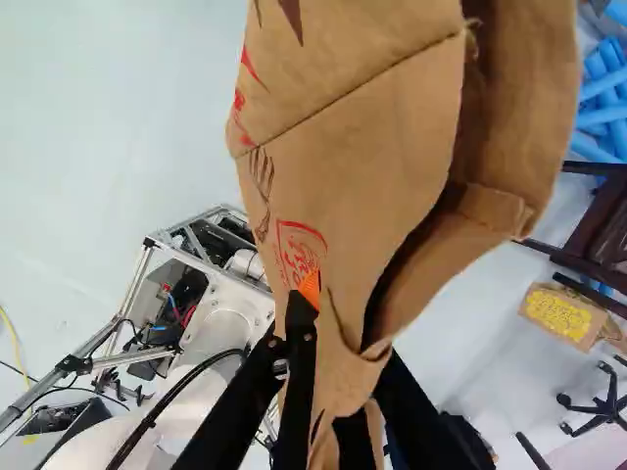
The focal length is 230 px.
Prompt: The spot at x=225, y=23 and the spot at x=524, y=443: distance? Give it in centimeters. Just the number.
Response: 302.7

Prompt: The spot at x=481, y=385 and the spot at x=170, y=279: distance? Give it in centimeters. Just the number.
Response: 188.2

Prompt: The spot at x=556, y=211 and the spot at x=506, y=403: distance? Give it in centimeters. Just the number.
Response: 134.0

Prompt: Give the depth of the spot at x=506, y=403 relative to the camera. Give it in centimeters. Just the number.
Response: 157.2

